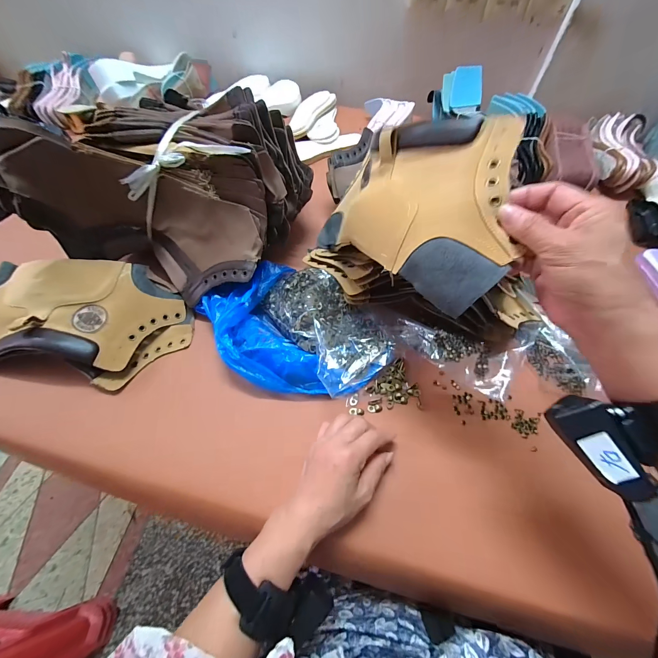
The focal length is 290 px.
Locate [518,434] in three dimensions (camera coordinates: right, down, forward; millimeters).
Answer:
(229, 128, 355)

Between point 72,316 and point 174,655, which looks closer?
point 174,655

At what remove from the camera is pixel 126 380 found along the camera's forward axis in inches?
15.26

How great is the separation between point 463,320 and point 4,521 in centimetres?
163.6

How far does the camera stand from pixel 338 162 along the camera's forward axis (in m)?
0.525

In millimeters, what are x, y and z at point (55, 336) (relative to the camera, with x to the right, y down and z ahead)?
(-351, 9, 377)

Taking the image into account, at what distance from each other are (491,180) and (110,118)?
0.486m

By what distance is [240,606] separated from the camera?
0.792ft

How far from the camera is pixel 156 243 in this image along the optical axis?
1.504 ft

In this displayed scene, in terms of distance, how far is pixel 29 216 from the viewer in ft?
1.144

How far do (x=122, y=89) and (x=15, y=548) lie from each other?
1.478 m

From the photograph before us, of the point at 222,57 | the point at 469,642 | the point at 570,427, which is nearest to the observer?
the point at 570,427

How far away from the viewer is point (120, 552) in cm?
94.9

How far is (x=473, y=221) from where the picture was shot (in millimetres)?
242

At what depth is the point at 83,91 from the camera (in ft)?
2.927

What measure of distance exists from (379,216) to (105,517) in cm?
133.1

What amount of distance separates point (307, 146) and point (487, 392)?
640 millimetres

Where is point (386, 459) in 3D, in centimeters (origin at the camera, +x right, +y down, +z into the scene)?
(6.2, 14.0, 31.6)

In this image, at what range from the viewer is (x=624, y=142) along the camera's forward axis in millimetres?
613

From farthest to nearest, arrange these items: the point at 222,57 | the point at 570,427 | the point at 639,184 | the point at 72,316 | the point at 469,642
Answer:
the point at 222,57, the point at 639,184, the point at 72,316, the point at 469,642, the point at 570,427

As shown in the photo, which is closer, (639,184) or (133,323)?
(133,323)

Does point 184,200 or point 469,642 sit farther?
point 184,200

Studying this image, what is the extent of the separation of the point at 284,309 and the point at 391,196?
201 mm
